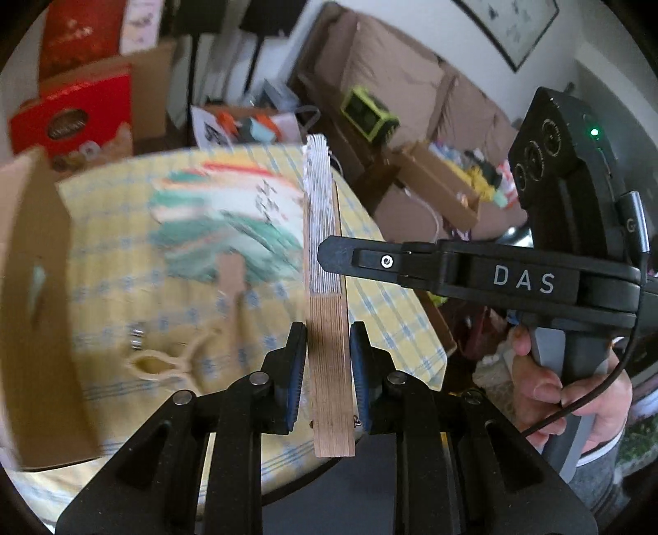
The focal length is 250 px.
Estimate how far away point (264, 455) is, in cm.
16.1
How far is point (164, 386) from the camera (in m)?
0.159
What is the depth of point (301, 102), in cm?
81.3
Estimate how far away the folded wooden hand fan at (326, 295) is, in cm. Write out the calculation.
True size ≈ 2.0 cm
Endpoints: (306, 297), (346, 294)
Apparent size = sqrt((346 - 306)^2 + (297 - 294)^2) = 40 px
Depth = focal length * true size / apparent size = 250 * 2.0 / 40 = 12.5 cm
